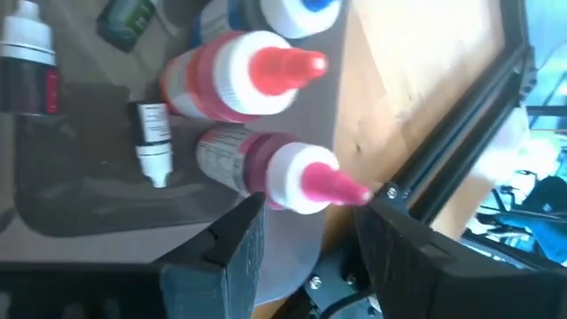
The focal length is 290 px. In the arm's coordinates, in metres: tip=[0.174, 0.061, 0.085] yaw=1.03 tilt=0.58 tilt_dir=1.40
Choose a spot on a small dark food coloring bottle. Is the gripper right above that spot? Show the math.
Small dark food coloring bottle: at (148, 119)
Spot straight below the gripper: (303, 204)
Error right in the image ≈ -0.045 m
Error up in the image ≈ 0.032 m
Image right, in the arm's axes = (cos(yaw), sin(yaw)) = (cos(1.03), sin(1.03)) = (0.515, 0.857)
Image up, in the arm's axes = (-sin(yaw), cos(yaw)) = (-0.857, 0.515)
Move = error right × image right + error up × image up = -0.045 × (0.515, 0.857) + 0.032 × (-0.857, 0.515) = (-0.051, -0.022) m
Target = tip + move = (0.174, 0.061) + (-0.051, -0.022) = (0.123, 0.039) m
Length of the move = √((-0.051)² + (-0.022)²) = 0.056 m
Lined up (within 0.02 m)? 0.056 ≥ 0.02, so no
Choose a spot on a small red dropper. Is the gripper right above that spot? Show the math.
Small red dropper: at (284, 67)
Spot straight below the gripper: (303, 204)
Error right in the image ≈ -0.012 m
Error up in the image ≈ 0.050 m
Image right, in the arm's axes = (cos(yaw), sin(yaw)) = (cos(1.03), sin(1.03)) = (0.515, 0.857)
Image up, in the arm's axes = (-sin(yaw), cos(yaw)) = (-0.857, 0.515)
Move = error right × image right + error up × image up = -0.012 × (0.515, 0.857) + 0.050 × (-0.857, 0.515) = (-0.049, 0.015) m
Target = tip + move = (0.174, 0.061) + (-0.049, 0.015) = (0.125, 0.076) m
Length of the move = √((-0.049)² + 0.015²) = 0.051 m
Lined up (within 0.02 m)? 0.051 ≥ 0.02, so no
